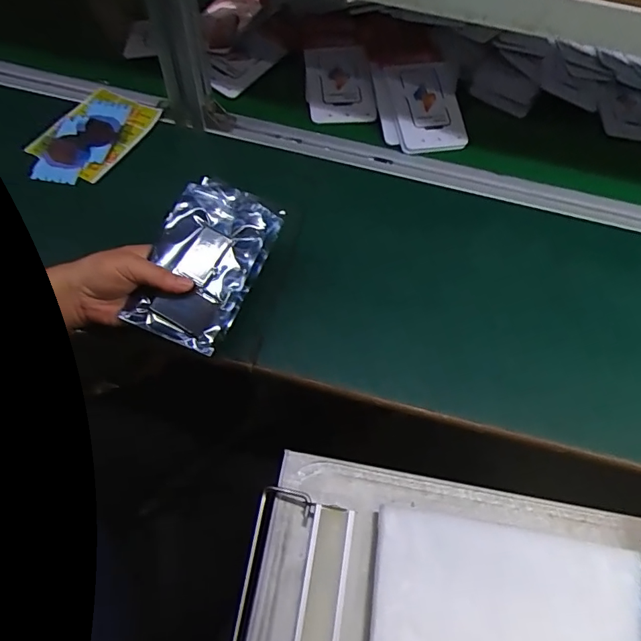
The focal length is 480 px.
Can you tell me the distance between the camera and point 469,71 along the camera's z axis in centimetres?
66.1

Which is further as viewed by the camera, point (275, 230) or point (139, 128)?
point (139, 128)

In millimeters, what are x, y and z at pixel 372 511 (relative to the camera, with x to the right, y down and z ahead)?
(47, 173, 434)

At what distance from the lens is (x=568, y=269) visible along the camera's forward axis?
61.7cm

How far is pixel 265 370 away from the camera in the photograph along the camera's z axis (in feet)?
1.508

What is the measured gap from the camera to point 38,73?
24.31 inches

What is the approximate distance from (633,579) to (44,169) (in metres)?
0.698

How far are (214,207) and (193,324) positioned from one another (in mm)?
114

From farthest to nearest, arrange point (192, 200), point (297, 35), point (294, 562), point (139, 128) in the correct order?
point (297, 35)
point (139, 128)
point (192, 200)
point (294, 562)

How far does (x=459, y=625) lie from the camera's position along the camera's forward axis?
37.3 cm

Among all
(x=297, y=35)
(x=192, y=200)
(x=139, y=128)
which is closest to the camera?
(x=192, y=200)

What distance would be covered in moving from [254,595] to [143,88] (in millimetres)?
602

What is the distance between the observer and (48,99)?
0.618 m

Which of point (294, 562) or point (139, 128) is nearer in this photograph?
point (294, 562)

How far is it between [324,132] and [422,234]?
0.609 feet

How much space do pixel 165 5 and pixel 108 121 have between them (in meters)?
0.151

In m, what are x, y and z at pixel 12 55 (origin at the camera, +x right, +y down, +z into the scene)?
(-0.402, -0.345, 0.626)

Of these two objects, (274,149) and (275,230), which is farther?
(274,149)

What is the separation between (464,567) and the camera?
389 millimetres

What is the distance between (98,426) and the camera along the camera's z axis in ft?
2.004

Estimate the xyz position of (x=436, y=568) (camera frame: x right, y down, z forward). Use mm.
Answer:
(94, 201, 389)

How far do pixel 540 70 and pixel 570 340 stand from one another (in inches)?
15.56

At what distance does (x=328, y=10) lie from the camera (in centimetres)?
67.1
